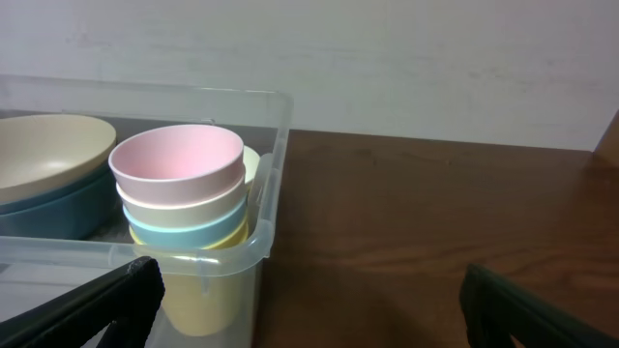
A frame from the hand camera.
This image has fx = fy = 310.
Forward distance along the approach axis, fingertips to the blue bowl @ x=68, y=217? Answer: 0.173 m
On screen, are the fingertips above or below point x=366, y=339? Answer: above
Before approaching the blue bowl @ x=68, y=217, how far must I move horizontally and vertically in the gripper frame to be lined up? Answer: 0.224 m to the left and 0.088 m down
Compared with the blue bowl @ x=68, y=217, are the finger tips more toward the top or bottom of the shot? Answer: bottom
